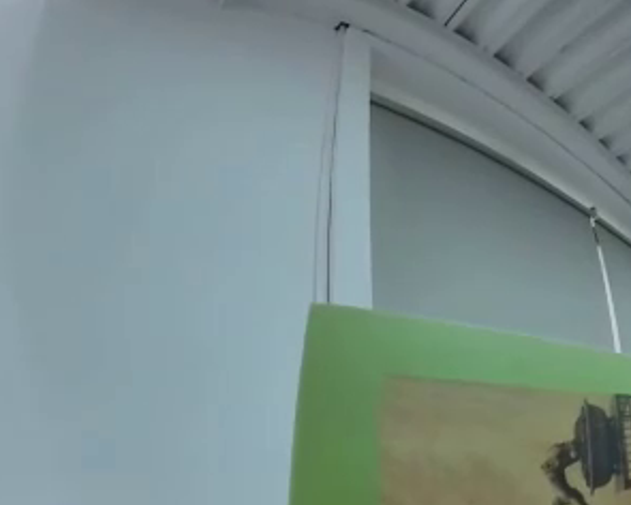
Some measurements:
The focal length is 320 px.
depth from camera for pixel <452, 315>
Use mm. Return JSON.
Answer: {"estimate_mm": 1021}
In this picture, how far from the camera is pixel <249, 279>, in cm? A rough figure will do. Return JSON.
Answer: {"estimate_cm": 72}
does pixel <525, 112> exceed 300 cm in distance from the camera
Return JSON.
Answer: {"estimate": false}
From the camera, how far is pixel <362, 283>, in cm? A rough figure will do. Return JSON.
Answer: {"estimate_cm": 75}
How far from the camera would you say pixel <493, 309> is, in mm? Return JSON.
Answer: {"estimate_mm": 1089}
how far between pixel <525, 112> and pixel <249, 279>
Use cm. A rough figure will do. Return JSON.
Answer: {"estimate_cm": 157}
